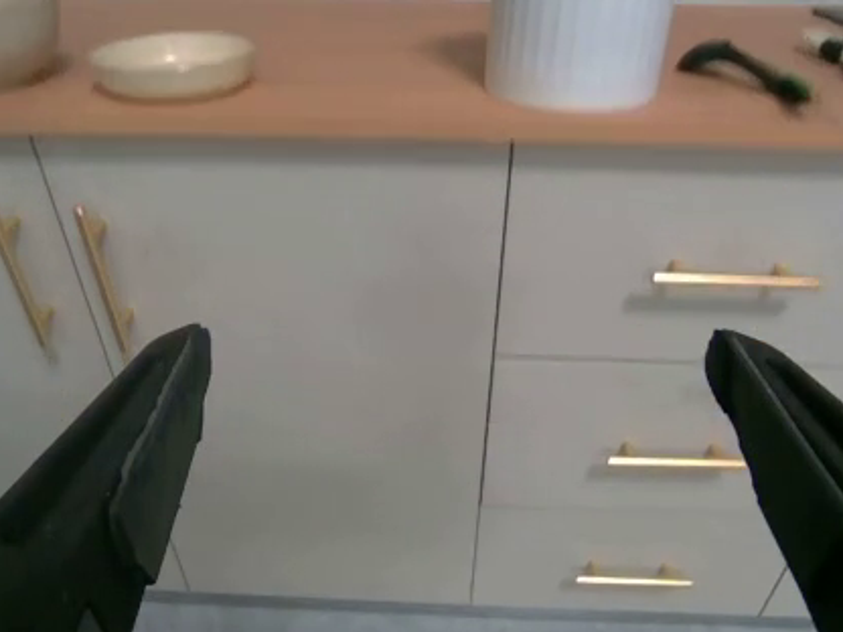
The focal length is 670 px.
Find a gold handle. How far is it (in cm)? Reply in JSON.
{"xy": [5, 225], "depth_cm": 54.6}
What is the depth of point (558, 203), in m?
0.52
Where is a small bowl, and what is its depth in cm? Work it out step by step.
Position in the image: (163, 67)
Opposite edges: (96, 70), (252, 61)
Apparent size = √((252 − 96)² + (70 − 61)²) = 156 px
Real size ≈ 11.3 cm
Depth = focal length × real size ÷ apparent size = 670 × 11.3 ÷ 156 = 48.5 cm
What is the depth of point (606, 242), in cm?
53.5
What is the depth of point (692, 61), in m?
0.57
